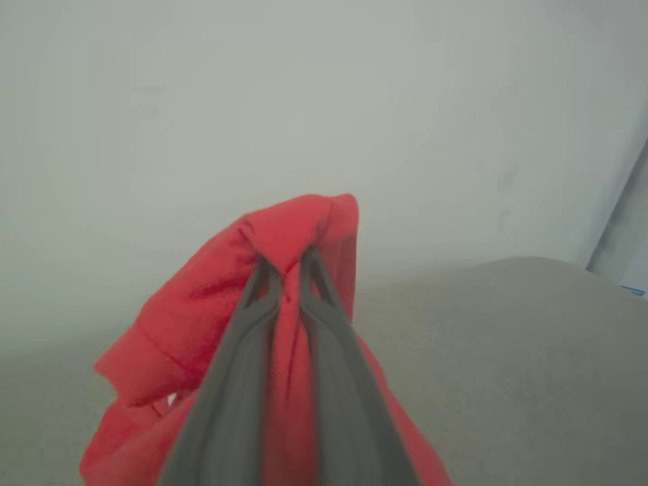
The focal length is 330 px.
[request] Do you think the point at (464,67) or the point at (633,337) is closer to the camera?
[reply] the point at (633,337)
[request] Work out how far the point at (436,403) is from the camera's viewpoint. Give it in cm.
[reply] 34.0 centimeters
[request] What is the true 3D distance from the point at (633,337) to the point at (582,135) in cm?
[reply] 48.6 centimeters
